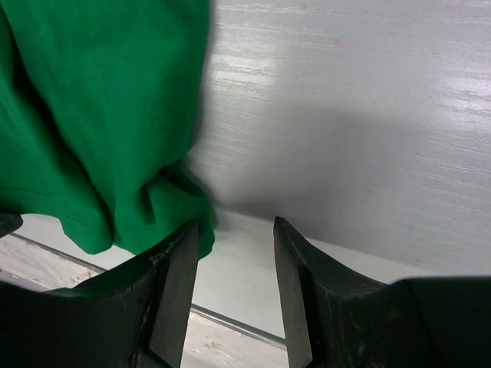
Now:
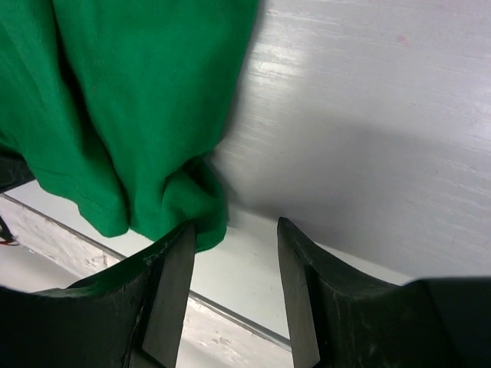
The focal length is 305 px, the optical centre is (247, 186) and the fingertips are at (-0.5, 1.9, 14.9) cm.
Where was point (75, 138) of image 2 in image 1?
[50, 158]
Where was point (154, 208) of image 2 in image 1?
[134, 221]
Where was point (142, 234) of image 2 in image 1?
[125, 248]
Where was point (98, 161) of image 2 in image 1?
[75, 179]
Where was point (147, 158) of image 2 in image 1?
[121, 171]
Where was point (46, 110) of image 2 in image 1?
[16, 133]
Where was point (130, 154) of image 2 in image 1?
[104, 169]
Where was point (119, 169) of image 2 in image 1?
[96, 184]
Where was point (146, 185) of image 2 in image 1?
[124, 198]
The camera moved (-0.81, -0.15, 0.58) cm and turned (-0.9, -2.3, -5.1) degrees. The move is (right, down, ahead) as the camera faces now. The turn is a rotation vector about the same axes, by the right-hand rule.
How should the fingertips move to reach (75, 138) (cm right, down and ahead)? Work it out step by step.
Same point in image 1: (50, 158)
Lens distortion: small
With the camera's turn undone = (50, 158) rotated by (0.9, 2.3, 5.1) degrees = (70, 137)
Shift in x = 70 - 75 = -5 px, too small to triangulate
Depth ≈ 14.7 cm
Right of the camera = (x - centre x) × depth / focal length = (75 - 247) × 14.7 / 305 = -8.3 cm
Down from the camera = (y - centre y) × depth / focal length = (138 - 186) × 14.7 / 305 = -2.3 cm
Offset = (right, down, depth) - fingertips = (-8.3, -2.3, 14.7) - (-0.5, 1.9, 14.9) = (-7.8, -4.2, -0.2) cm
Is that point where the fingertips would close? no
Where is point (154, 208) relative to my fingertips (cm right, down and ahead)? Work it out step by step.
Same point in image 1: (134, 221)
Lens distortion: small
With the camera's turn undone = (134, 221) rotated by (0.9, 2.3, 5.1) degrees = (145, 206)
Shift in x = 145 - 154 = -9 px, too small to triangulate
Depth ≈ 15.9 cm
Right of the camera = (x - centre x) × depth / focal length = (154 - 247) × 15.9 / 305 = -4.8 cm
Down from the camera = (y - centre y) × depth / focal length = (208 - 186) × 15.9 / 305 = 1.1 cm
Offset = (right, down, depth) - fingertips = (-4.8, 1.1, 15.9) - (-0.5, 1.9, 14.9) = (-4.3, -0.8, 1.0) cm
Is that point where the fingertips would close? maybe
